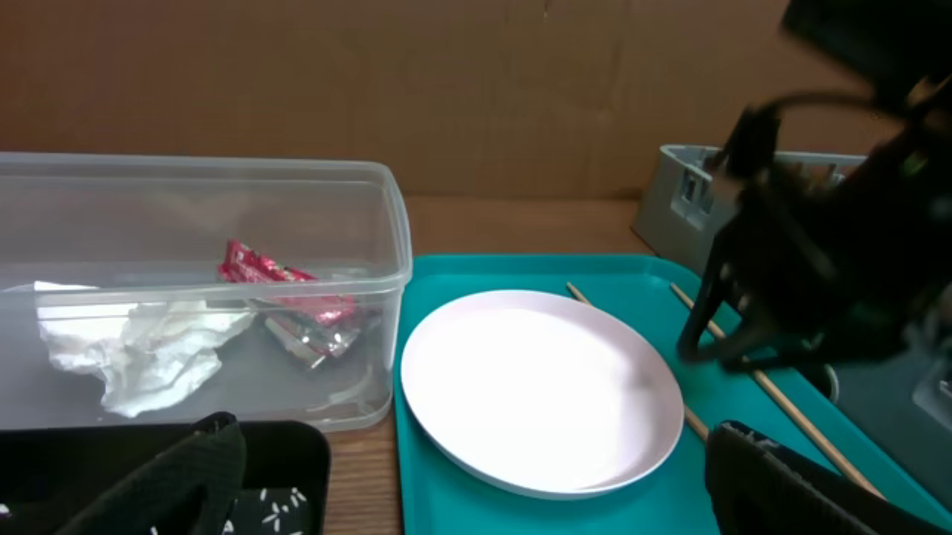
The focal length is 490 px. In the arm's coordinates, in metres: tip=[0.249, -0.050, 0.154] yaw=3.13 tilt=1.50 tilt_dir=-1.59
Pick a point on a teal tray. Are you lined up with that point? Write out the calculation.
Teal tray: at (454, 506)
Where the gripper would land if lowered straight down: below the picture
Gap right in the picture: about 0.008 m
Gap up in the picture: about 0.092 m
Picture right, in the arm's axes = (cos(yaw), sin(yaw)) = (cos(3.13), sin(3.13)) = (-1.000, 0.012)
Picture up, in the arm's axes = (-sin(yaw), cos(yaw)) = (-0.012, -1.000)
Move = gap right * picture right + gap up * picture up = 0.008 * (-1.000, 0.012) + 0.092 * (-0.012, -1.000) = (-0.009, -0.092) m
Goal = tip + move = (0.249, -0.050) + (-0.009, -0.092) = (0.240, -0.142) m
Length of the move = sqrt((-0.009)^2 + (-0.092)^2) = 0.092 m
Lined up (within 0.02 m)? 0.092 >= 0.02, so no
